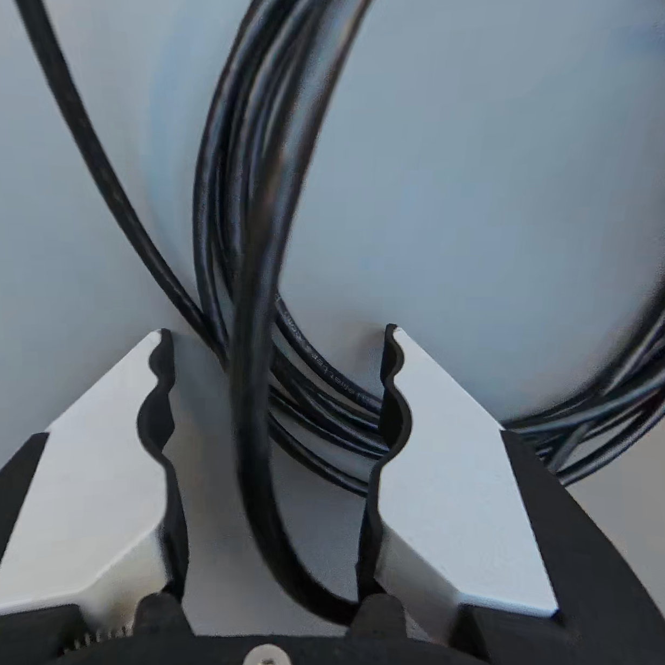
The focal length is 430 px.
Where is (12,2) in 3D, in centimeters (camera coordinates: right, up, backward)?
(-8.7, 8.9, -11.6)

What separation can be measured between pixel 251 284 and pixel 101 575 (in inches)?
2.04

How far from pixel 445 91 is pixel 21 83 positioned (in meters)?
0.123

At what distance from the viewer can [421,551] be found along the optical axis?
2.61 inches

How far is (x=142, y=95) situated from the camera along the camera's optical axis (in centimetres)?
12.7

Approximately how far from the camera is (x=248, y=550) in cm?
17.9

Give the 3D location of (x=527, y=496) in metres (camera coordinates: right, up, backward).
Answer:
(0.033, -0.029, -0.078)

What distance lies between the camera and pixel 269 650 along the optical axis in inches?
1.91

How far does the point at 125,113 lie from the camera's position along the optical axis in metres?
0.128

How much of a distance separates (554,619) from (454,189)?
12.3cm

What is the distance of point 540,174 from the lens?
153 millimetres

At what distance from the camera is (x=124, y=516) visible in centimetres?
6.7

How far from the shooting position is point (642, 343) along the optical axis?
0.561 feet

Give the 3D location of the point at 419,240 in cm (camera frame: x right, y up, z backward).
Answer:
(2.8, 2.9, -15.3)

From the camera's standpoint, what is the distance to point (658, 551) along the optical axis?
0.209 m
